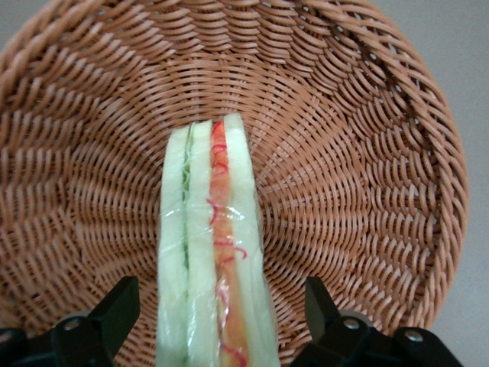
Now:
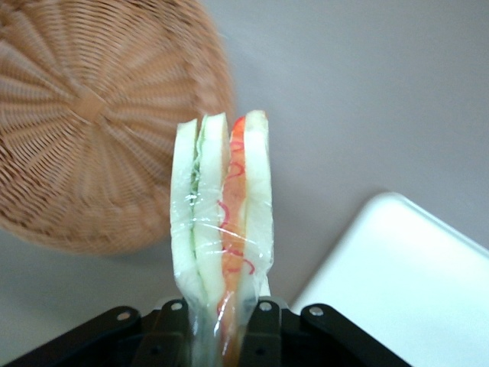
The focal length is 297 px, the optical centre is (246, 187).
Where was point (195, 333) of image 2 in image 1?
moved
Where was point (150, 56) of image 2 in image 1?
[323, 167]
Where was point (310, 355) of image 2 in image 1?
on the gripper
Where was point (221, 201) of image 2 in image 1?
moved
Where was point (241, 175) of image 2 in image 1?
moved
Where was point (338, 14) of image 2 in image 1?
out of view
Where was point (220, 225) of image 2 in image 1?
moved
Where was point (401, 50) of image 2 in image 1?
out of view
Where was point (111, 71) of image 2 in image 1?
[263, 174]
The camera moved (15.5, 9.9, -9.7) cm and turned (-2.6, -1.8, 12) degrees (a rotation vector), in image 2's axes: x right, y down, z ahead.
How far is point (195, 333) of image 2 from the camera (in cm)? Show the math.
Same point in image 1: it moved, so can't triangulate
Depth by eye ≈ 11.0 cm
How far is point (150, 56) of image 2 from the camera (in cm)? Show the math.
Same point in image 1: (323, 167)
Lens distortion: small
Without the rotation = (323, 167) rotated by (2.6, 1.8, -12) degrees = (326, 136)
Disparity in x = 326 - 150 = 176 px
Pixels from centre = 326 - 246 = 80 px
Depth = (focal length · move right - pixels from centre · move ahead) / disparity = (297 · 15.5 - 80 · (-9.7)) / 176 = (4603.5 - (-776)) / 176 = 5379.5 / 176 = 30.6 cm
